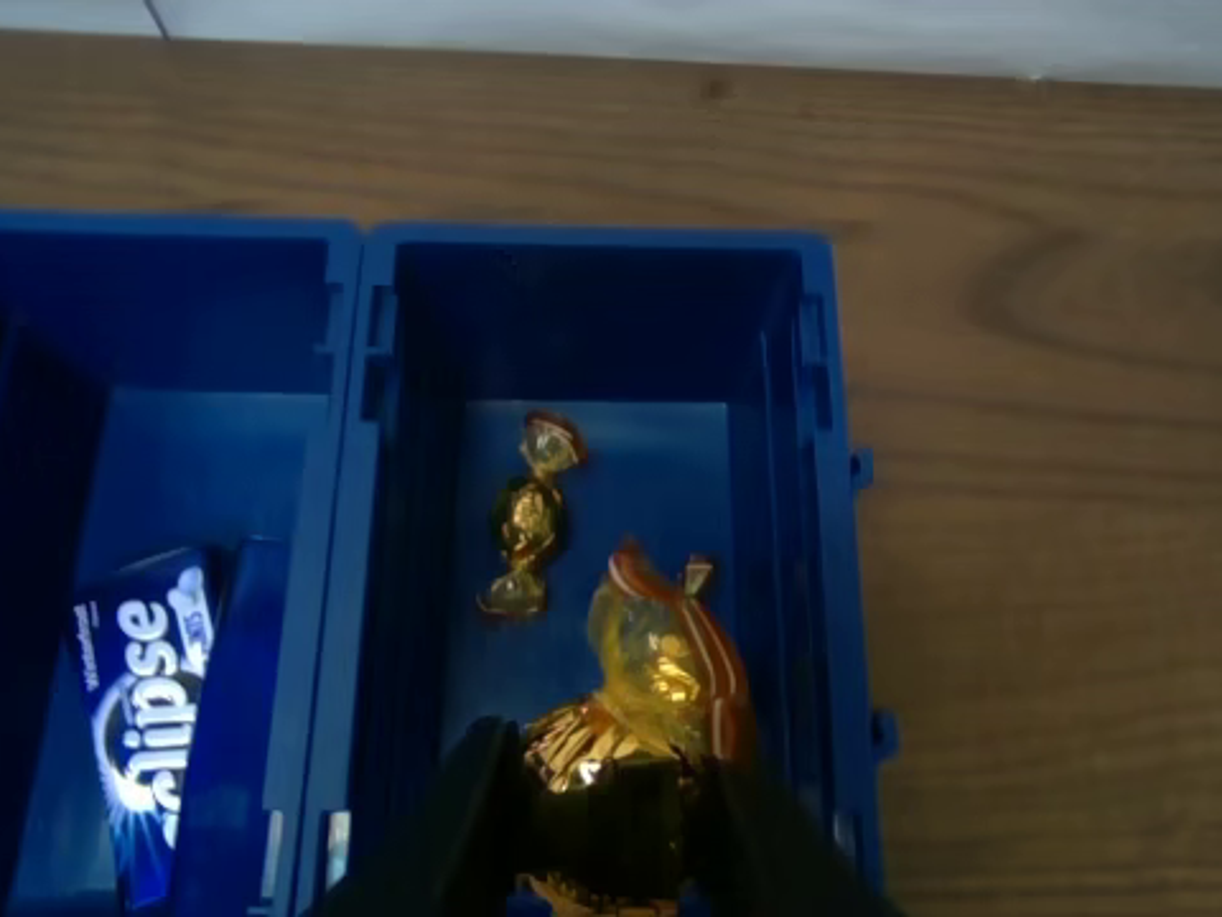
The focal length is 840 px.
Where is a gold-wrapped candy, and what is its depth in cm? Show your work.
Position in the image: (530, 510)
Edge pixels: (505, 614), (557, 417)
Span in pixels = sqrt((557 - 505)**2 + (614 - 417)**2) = 204 px
Physical span ~ 5.6 cm
Depth = focal length * physical span / span in pixels = 840 * 5.6 / 204 = 23.1 cm
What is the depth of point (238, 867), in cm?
18.3
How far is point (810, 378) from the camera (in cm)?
17.1
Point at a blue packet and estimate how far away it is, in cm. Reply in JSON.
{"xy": [146, 620], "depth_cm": 20.0}
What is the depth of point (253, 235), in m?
0.172
